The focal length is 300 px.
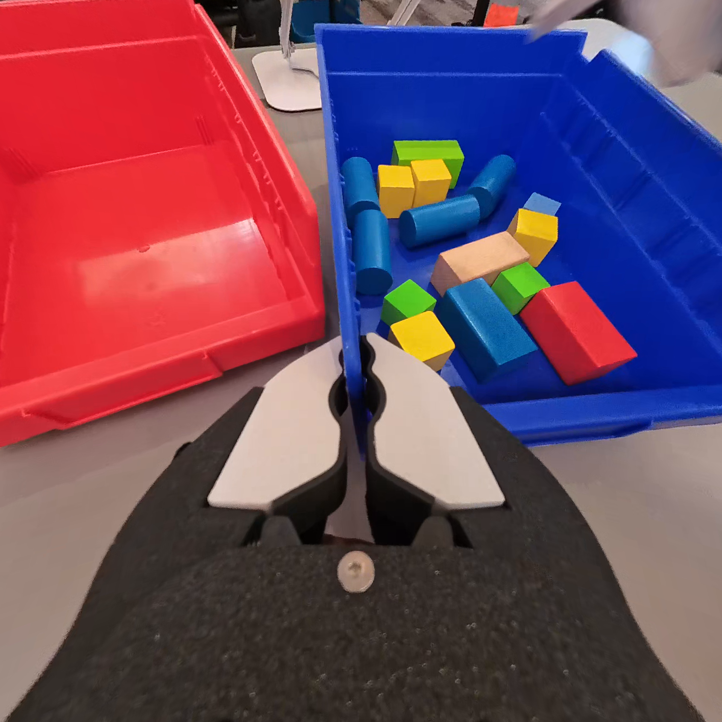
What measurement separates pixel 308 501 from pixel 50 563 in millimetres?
176

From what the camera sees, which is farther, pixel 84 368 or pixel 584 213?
pixel 584 213

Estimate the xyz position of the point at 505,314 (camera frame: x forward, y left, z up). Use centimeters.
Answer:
(19.1, -9.1, 2.9)

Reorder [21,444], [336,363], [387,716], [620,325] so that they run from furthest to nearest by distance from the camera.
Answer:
[620,325] → [21,444] → [336,363] → [387,716]

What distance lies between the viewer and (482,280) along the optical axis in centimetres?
20.1

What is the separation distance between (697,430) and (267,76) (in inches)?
22.43

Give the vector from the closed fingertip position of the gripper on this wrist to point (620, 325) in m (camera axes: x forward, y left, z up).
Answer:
(0.069, -0.183, 0.015)

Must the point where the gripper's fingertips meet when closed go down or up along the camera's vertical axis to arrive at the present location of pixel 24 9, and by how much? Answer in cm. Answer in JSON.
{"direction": "up", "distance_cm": 23.7}

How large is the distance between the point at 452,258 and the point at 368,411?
0.14 meters

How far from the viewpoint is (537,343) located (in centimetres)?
21.6

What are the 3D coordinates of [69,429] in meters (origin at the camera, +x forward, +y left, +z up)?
(0.179, 0.172, -0.040)

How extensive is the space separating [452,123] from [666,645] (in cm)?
37.9

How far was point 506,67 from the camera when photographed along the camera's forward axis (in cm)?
24.8

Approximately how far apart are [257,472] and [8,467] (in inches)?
7.91

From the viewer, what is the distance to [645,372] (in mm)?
198

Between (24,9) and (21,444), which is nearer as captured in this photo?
(21,444)

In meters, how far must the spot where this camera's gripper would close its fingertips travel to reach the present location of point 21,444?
0.20

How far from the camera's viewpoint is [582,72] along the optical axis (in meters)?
0.24

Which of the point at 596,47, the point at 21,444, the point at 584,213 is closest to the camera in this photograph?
the point at 21,444

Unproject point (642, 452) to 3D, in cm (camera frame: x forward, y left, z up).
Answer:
(18.6, -17.3, -5.6)

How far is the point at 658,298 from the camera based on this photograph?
191mm

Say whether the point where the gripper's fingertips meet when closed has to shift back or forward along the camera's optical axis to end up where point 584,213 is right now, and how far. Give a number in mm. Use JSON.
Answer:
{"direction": "forward", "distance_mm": 93}

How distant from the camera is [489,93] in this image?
25.9 centimetres

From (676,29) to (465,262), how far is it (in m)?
0.12

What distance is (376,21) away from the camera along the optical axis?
2.38 m

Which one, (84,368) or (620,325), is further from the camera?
(620,325)

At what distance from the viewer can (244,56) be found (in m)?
0.43
